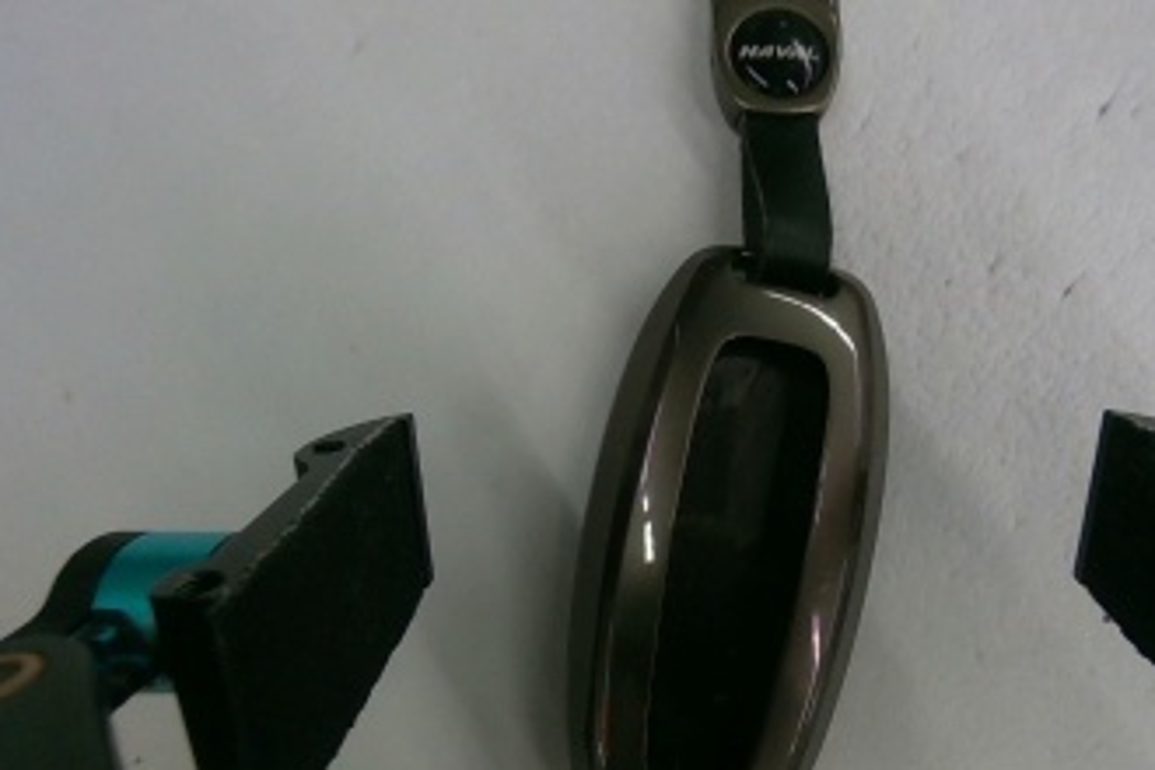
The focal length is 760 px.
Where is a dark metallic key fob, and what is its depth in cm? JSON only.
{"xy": [726, 579], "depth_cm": 10.8}
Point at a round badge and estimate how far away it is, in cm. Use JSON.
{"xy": [775, 54], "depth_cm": 11.9}
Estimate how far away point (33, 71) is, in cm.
12.3
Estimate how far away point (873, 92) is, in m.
0.128
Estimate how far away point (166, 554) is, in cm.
7.1
